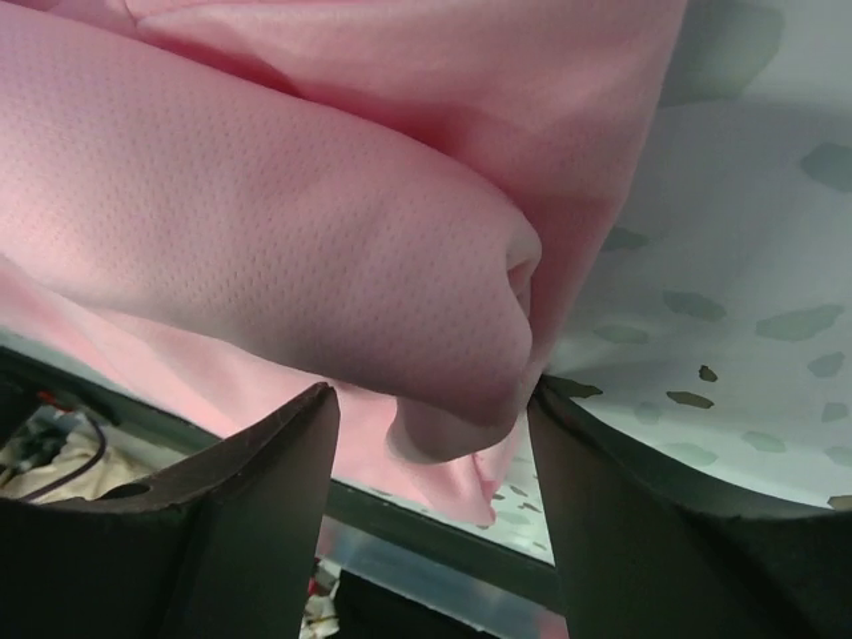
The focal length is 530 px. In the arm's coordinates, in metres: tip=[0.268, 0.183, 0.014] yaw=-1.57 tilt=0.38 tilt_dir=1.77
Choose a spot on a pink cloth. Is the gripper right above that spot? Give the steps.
Pink cloth: pixel (374, 207)
Spot straight below the gripper: (443, 363)
Gap right in the image ≈ -0.003 m
Gap up in the image ≈ 0.078 m
Image right, in the arm's axes = (cos(yaw), sin(yaw)) = (cos(-1.57), sin(-1.57)) = (0.001, -1.000)
Image up, in the arm's axes = (-sin(yaw), cos(yaw)) = (1.000, 0.001)
Move = gap right × image right + gap up × image up = -0.003 × (0.001, -1.000) + 0.078 × (1.000, 0.001) = (0.078, 0.003) m
New position = tip + move = (0.268, 0.183) + (0.078, 0.003) = (0.346, 0.186) m
Distance to move = √(0.078² + 0.003²) = 0.078 m
Lined up (within 0.02 m)? 0.078 ≥ 0.02, so no
